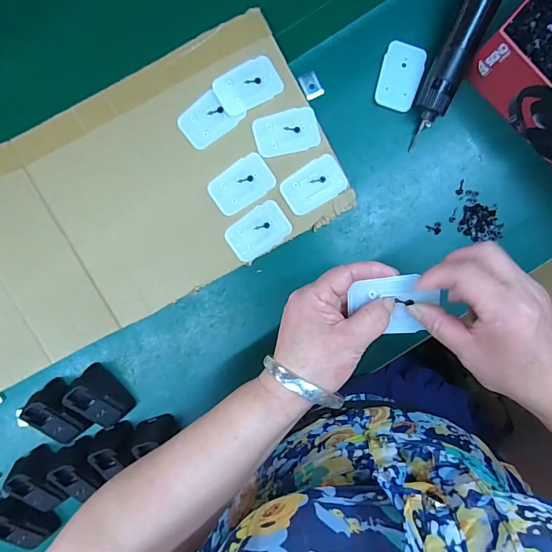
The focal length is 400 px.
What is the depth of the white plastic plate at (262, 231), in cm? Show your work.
Endpoints: (231, 249), (284, 214)
Real span ~ 7.1 cm
Apparent span = sqrt((284 - 231)**2 + (249 - 214)**2) = 64 px
Distance = focal length * real span / apparent span = 400 * 7.1 / 64 = 44.4 cm
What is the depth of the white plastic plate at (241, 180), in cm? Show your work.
Endpoints: (214, 202), (267, 166)
Real span ~ 7.2 cm
Apparent span = sqrt((267 - 214)**2 + (202 - 166)**2) = 64 px
Distance = focal length * real span / apparent span = 400 * 7.2 / 64 = 45.0 cm
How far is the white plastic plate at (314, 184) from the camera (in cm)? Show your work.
Endpoints: (285, 201), (341, 167)
Real span ~ 7.3 cm
Apparent span = sqrt((341 - 285)**2 + (201 - 167)**2) = 66 px
Distance = focal length * real span / apparent span = 400 * 7.3 / 66 = 44.2 cm
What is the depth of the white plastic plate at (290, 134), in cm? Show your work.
Endpoints: (255, 141), (318, 124)
Real span ~ 7.2 cm
Apparent span = sqrt((318 - 255)**2 + (141 - 124)**2) = 65 px
Distance = focal length * real span / apparent span = 400 * 7.2 / 65 = 44.3 cm
